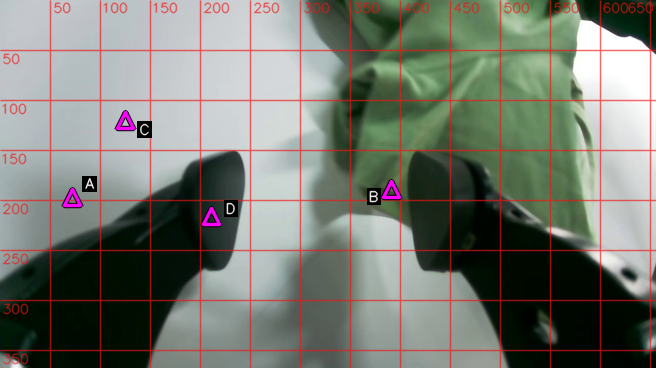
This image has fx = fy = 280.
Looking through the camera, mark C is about 12 cm away.
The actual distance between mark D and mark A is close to 7 cm.
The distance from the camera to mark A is 10 cm.
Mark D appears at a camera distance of 8 cm.
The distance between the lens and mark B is 14 cm.
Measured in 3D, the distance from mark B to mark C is 12 cm.
